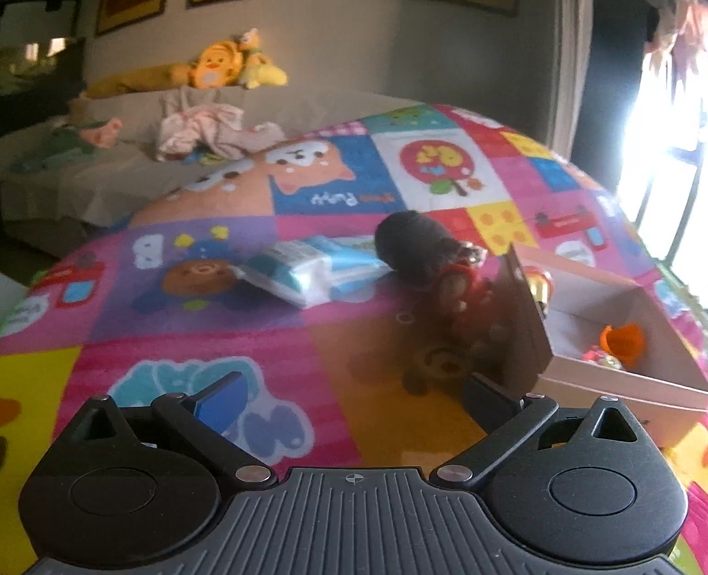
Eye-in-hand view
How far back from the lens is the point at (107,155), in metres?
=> approximately 1.07m
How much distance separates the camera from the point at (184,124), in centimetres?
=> approximately 101cm
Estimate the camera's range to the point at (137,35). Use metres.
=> approximately 1.29m
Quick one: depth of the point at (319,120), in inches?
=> approximately 46in
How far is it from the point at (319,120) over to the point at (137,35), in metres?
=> approximately 1.45m
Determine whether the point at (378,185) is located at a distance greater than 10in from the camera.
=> yes
